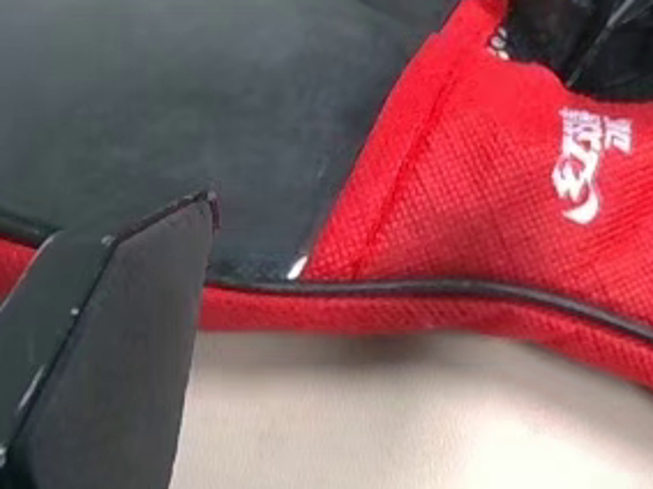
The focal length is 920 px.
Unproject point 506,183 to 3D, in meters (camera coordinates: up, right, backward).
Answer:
(0.013, 0.037, -0.185)

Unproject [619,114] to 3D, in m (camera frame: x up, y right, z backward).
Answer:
(0.030, 0.069, -0.205)

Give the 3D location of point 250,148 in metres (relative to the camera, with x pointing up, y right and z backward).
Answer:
(0.019, -0.015, -0.186)

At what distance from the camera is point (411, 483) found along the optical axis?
0.173 meters

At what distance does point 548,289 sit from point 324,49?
73 millimetres

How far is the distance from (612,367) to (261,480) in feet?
0.235

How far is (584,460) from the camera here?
0.181m

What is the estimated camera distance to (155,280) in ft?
0.284

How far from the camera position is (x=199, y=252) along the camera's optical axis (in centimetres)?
10.3

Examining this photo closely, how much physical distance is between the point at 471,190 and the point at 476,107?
21 mm

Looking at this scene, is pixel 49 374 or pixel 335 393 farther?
pixel 335 393

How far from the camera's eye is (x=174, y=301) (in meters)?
0.093

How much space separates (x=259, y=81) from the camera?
0.638 ft

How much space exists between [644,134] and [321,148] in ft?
0.246

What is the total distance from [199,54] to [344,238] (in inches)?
2.09

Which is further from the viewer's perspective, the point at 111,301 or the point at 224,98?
the point at 224,98

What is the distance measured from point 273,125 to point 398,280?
0.140 feet

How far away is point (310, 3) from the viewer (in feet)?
0.692

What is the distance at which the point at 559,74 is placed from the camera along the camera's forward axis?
21.2 centimetres

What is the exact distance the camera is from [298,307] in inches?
6.65

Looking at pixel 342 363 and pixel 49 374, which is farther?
pixel 342 363
